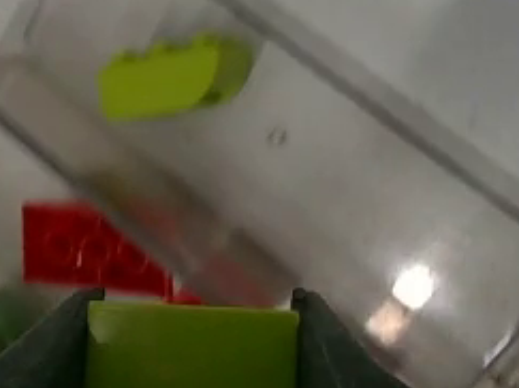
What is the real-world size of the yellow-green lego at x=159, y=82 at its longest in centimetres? 6 cm
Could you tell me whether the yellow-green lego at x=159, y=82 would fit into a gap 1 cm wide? no
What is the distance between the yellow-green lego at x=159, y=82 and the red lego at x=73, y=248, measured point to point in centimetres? 8 cm
